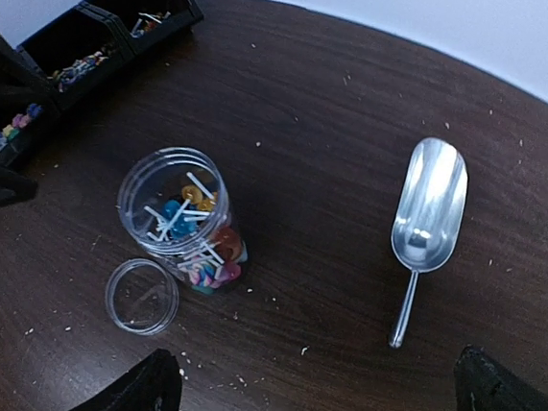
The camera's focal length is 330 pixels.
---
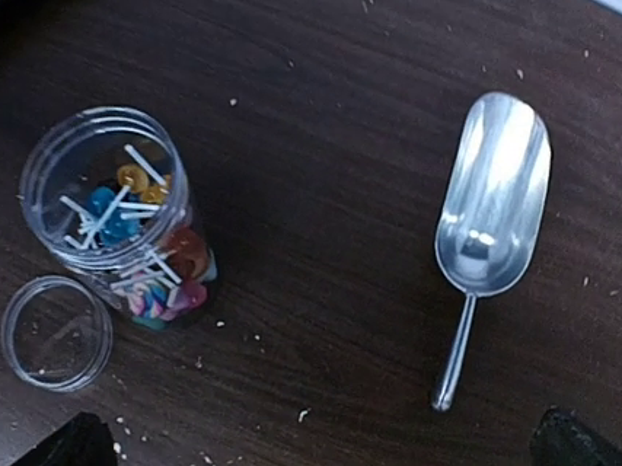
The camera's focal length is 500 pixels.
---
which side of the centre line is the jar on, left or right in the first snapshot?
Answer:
left
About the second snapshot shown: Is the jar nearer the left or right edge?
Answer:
left
